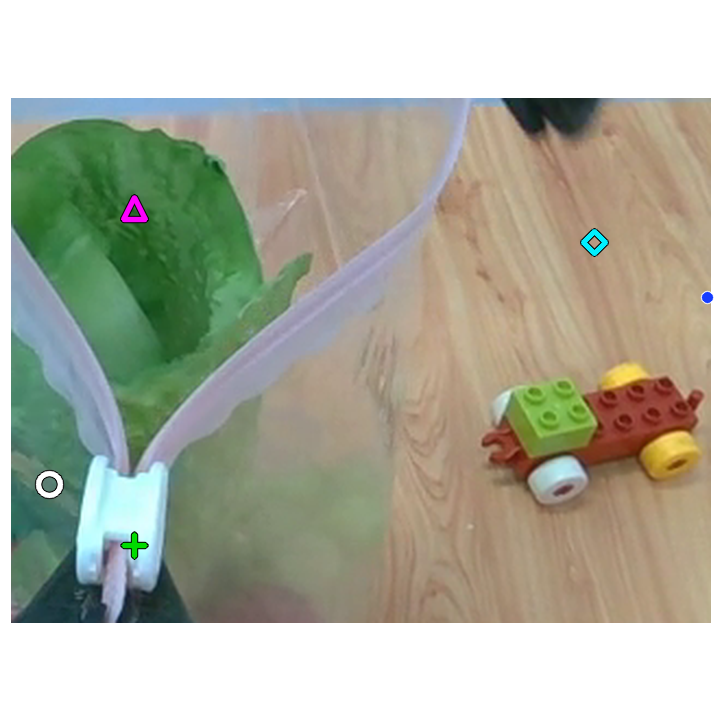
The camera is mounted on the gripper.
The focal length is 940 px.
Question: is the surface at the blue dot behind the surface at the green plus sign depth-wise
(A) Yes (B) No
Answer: A

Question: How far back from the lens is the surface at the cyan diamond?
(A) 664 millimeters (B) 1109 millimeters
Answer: A

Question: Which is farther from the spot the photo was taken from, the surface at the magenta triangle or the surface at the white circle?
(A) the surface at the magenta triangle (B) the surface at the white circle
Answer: A

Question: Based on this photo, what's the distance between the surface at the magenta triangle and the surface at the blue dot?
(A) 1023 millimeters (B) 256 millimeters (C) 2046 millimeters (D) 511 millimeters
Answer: D

